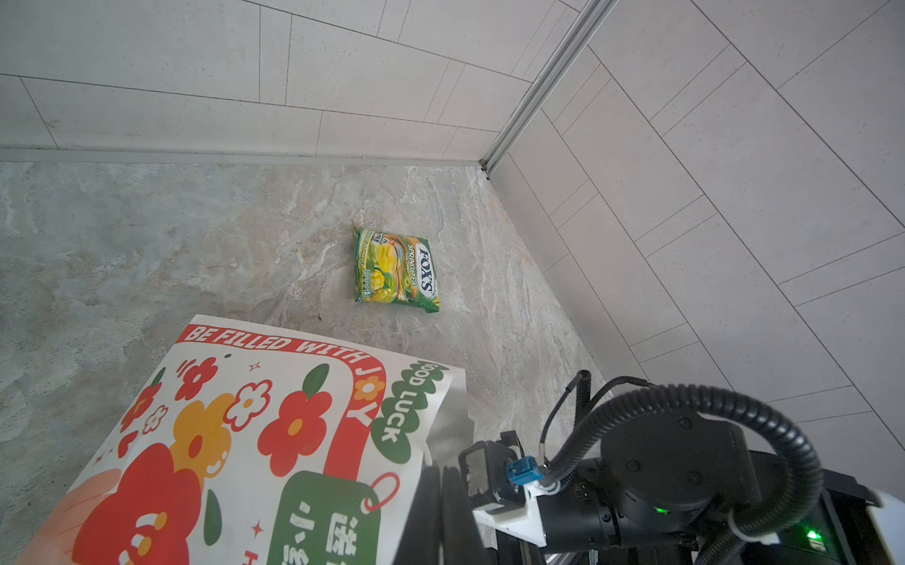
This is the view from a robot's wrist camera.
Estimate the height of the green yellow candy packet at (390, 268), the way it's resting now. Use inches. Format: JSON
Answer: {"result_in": 1.5}
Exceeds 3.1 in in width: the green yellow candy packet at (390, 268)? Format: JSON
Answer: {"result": true}
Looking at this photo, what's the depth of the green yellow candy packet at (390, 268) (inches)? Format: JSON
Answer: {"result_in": 19.6}
